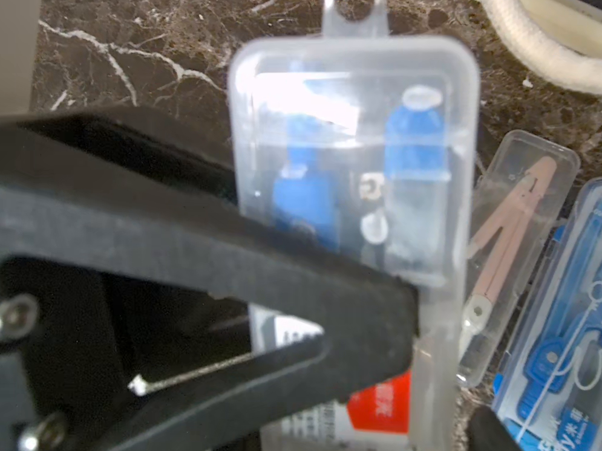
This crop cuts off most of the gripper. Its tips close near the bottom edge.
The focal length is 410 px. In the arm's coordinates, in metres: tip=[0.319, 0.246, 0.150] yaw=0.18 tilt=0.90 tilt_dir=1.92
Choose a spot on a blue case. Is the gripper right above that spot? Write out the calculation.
Blue case: at (595, 343)
Going straight down, the gripper lands at: (364, 432)
Error right in the image ≈ 0.090 m
Error up in the image ≈ 0.030 m
Image right, in the arm's axes = (cos(yaw), sin(yaw)) = (cos(0.18), sin(0.18)) = (0.984, 0.179)
Image up, in the arm's axes = (-sin(yaw), cos(yaw)) = (-0.179, 0.984)
Move = error right × image right + error up × image up = 0.090 × (0.984, 0.179) + 0.030 × (-0.179, 0.984) = (0.083, 0.046) m
Target = tip + move = (0.319, 0.246) + (0.083, 0.046) = (0.402, 0.292) m
Distance to move = √(0.083² + 0.046²) = 0.095 m
Lined up (within 0.02 m)? 0.095 ≥ 0.02, so no
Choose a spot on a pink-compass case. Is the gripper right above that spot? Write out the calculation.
Pink-compass case: at (519, 230)
Going straight down, the gripper lands at: (364, 432)
Error right in the image ≈ 0.064 m
Error up in the image ≈ 0.089 m
Image right, in the arm's axes = (cos(yaw), sin(yaw)) = (cos(0.18), sin(0.18)) = (0.984, 0.179)
Image up, in the arm's axes = (-sin(yaw), cos(yaw)) = (-0.179, 0.984)
Move = error right × image right + error up × image up = 0.064 × (0.984, 0.179) + 0.089 × (-0.179, 0.984) = (0.047, 0.099) m
Target = tip + move = (0.319, 0.246) + (0.047, 0.099) = (0.366, 0.345) m
Distance to move = √(0.047² + 0.099²) = 0.110 m
Lined up (within 0.02 m)? 0.110 ≥ 0.02, so no
